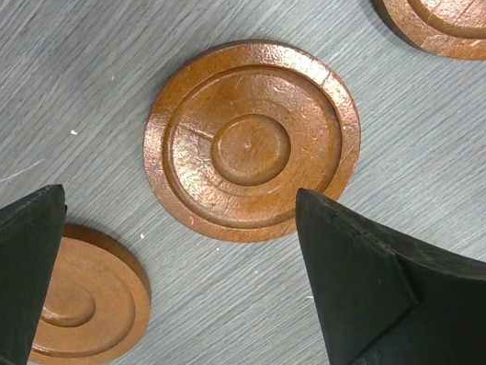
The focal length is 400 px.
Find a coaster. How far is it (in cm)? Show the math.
Pixel: (254, 134)
Endpoints: (164, 205), (334, 74)
Size in the image = √((334 − 164)² + (205 − 74)²) = 215 px
Physical size ≈ 10.8 cm
Distance = focal length × physical size / size in the image = 400 × 10.8 / 215 = 20.1 cm
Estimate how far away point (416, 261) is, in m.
0.077
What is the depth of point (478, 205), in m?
0.228
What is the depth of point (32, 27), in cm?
18.5
